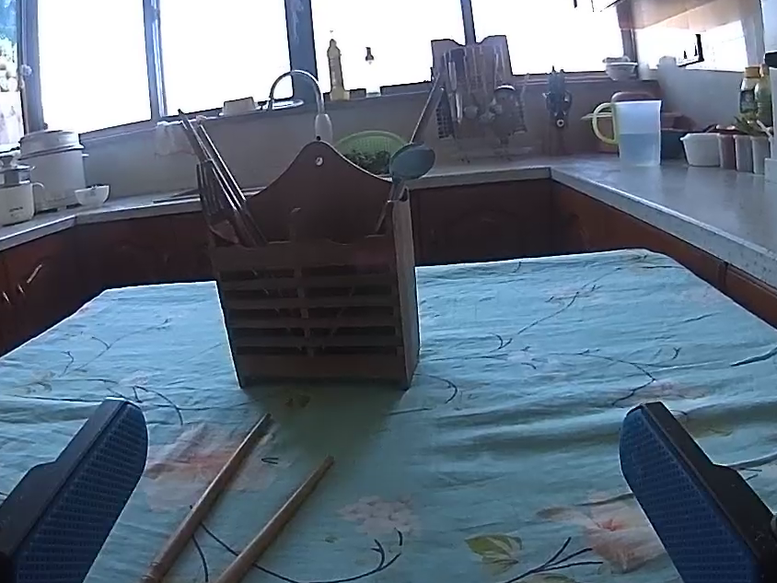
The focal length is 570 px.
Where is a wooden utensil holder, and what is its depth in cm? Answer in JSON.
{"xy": [320, 294], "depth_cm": 41.1}
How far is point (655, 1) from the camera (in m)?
1.440
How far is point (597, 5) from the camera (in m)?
1.615
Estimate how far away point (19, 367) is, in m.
0.494
